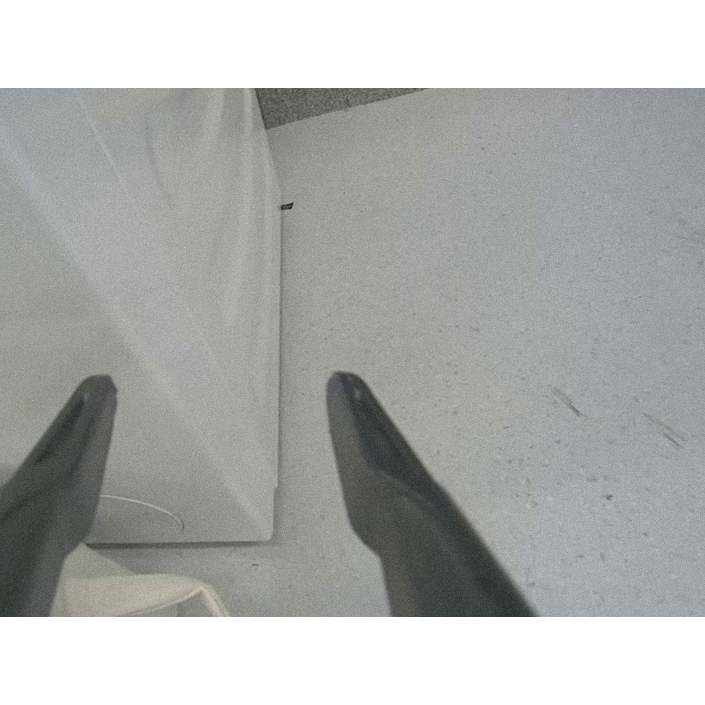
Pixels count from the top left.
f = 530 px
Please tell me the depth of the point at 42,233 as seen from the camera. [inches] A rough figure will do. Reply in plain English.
The camera is separated from the point at 42,233 by 7 in.

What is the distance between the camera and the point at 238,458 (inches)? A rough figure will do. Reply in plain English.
The z-distance from the camera to the point at 238,458 is 14 in.

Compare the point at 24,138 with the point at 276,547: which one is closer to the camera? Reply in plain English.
Weighing the point at 24,138 against the point at 276,547 for camera distance, the nearer is the point at 24,138.

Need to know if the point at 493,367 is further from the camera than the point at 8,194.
Yes

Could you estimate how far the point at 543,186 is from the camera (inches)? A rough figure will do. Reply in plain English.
The camera sees the point at 543,186 at a depth of 29 in.

